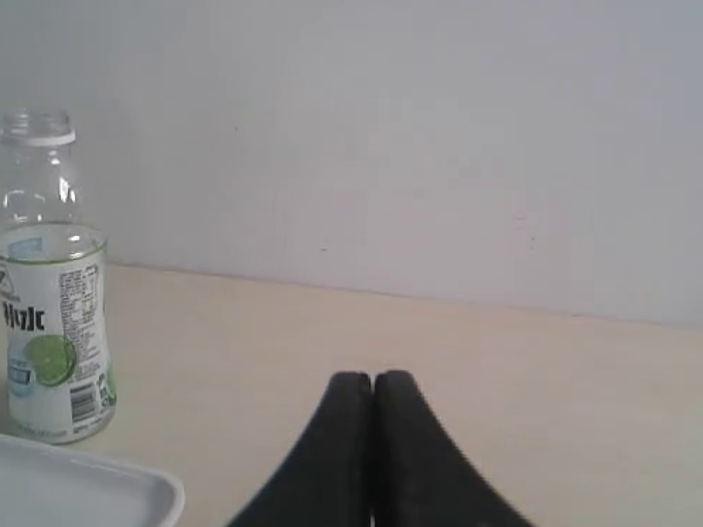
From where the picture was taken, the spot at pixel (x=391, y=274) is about 72.3 cm away.
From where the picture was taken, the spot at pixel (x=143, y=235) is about 74.7 cm away.
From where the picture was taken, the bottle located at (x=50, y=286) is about 44.1 cm away.
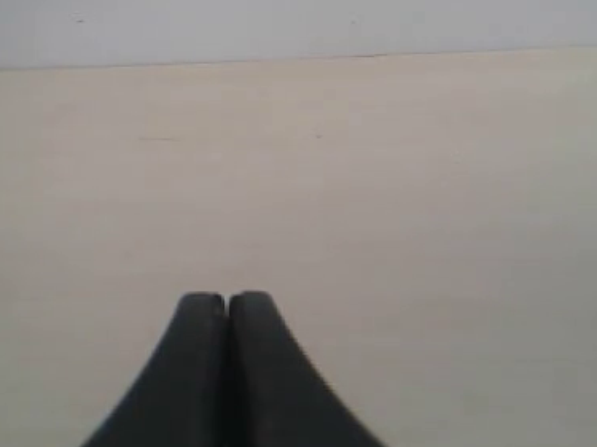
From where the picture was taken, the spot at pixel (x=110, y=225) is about 47.9 cm away.
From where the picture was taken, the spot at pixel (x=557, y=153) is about 57.1 cm away.
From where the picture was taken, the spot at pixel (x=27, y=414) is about 36.0 cm away.
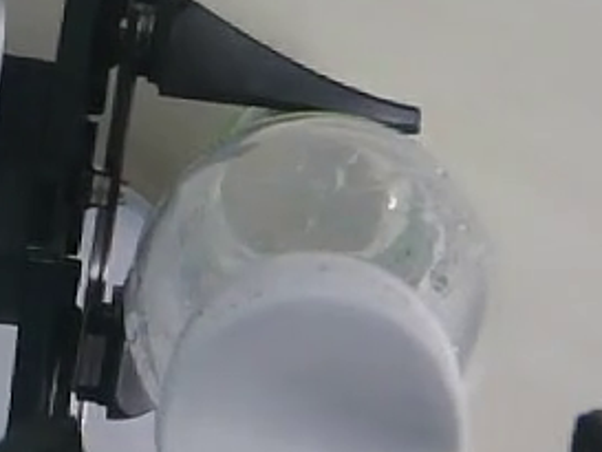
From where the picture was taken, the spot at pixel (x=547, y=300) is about 36.0 cm away.
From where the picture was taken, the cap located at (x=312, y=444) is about 13.3 cm away.
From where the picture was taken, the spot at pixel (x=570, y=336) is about 36.0 cm away.
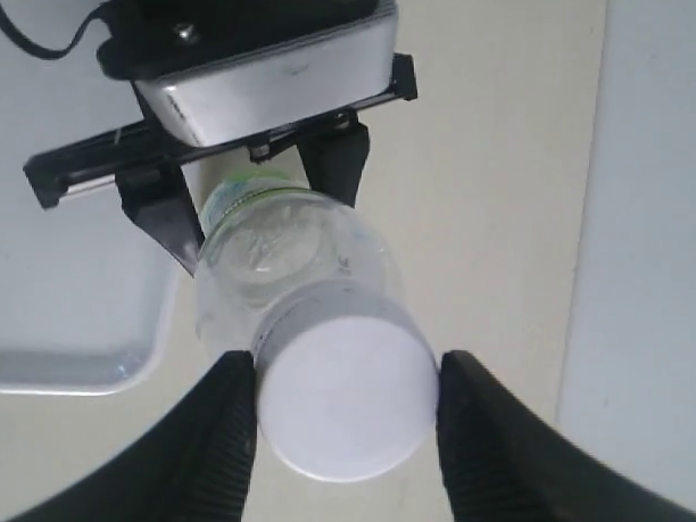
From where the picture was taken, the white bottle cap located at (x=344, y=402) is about 9.7 cm away.
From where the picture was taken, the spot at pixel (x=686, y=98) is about 36.9 cm away.
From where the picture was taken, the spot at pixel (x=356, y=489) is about 9.8 cm away.
